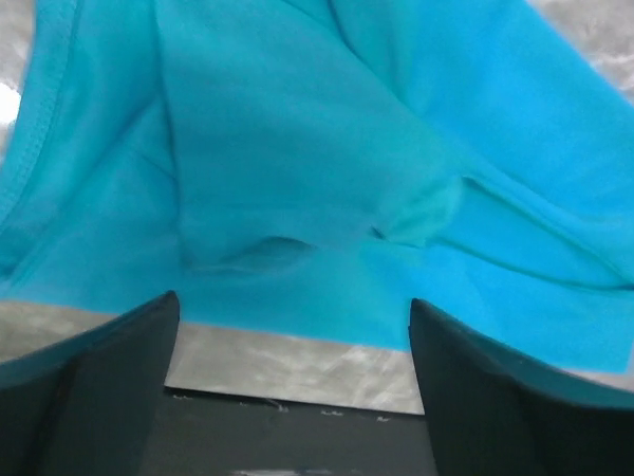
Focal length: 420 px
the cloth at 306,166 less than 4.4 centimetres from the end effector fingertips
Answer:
no
